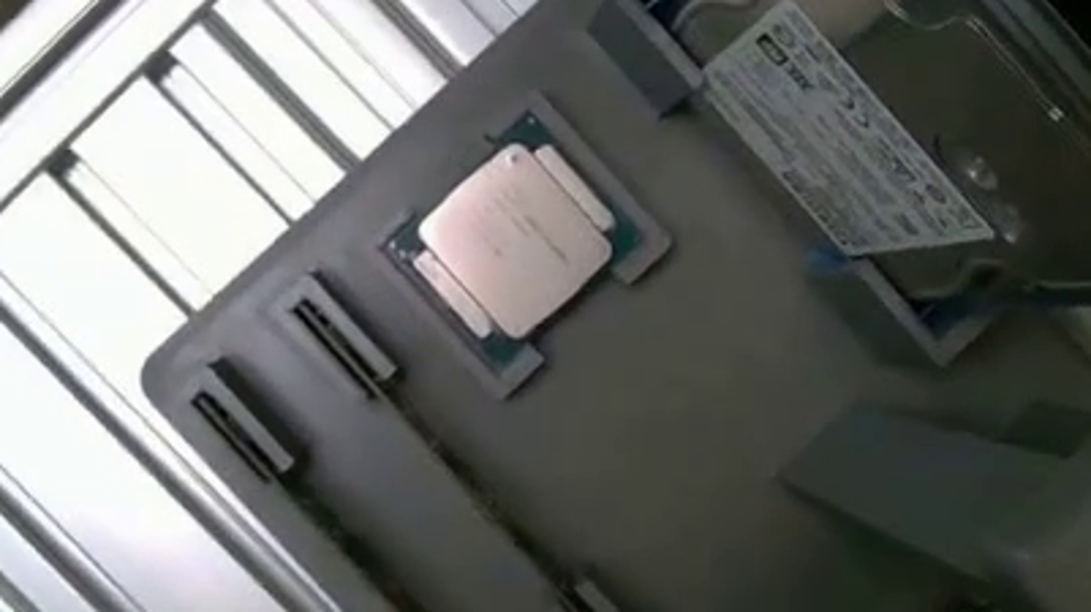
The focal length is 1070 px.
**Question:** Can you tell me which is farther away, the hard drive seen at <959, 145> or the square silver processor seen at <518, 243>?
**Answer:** Of the hard drive seen at <959, 145> and the square silver processor seen at <518, 243>, the one farther from the camera is the square silver processor.

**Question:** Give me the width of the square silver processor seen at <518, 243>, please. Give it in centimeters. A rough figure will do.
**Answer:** Edge to edge, the square silver processor seen at <518, 243> spans 5 cm.

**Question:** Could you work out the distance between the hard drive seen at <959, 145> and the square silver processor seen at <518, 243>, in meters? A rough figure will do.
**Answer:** The 3D distance between the hard drive seen at <959, 145> and the square silver processor seen at <518, 243> comes to 0.12 m.

